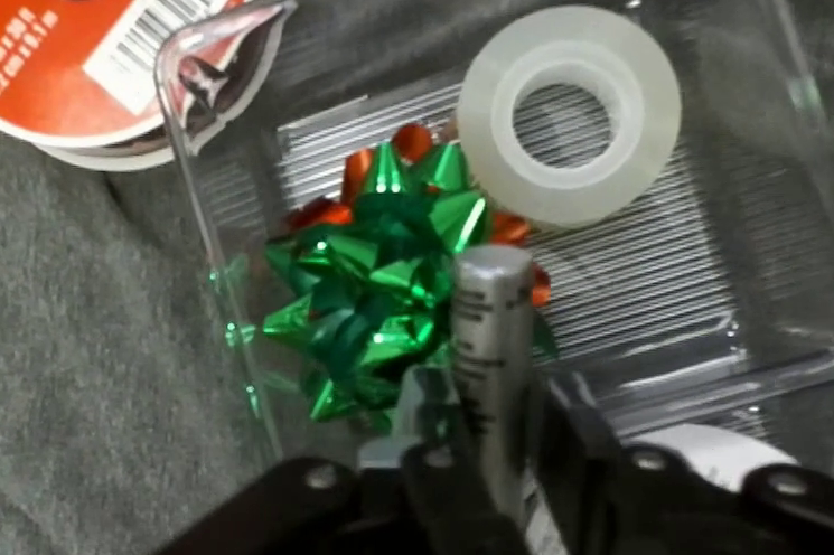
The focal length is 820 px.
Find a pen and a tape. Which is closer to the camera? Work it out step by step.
Pen: at (494, 338), depth ≈ 15.1 cm
Tape: at (650, 138), depth ≈ 20.7 cm
Compare the depths: 15.1 < 20.7
Closer to the camera: pen
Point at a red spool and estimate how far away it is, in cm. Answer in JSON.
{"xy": [68, 33], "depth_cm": 22.4}
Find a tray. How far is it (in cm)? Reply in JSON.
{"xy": [662, 267], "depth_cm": 22.0}
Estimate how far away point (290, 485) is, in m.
0.118
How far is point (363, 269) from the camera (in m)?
0.187
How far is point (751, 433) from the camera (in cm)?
21.5
